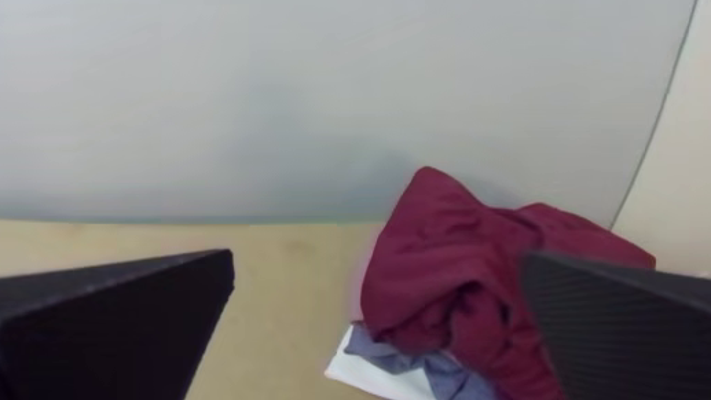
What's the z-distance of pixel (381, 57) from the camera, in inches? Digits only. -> 21
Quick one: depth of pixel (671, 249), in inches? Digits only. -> 37
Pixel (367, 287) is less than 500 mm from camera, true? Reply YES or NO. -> YES.
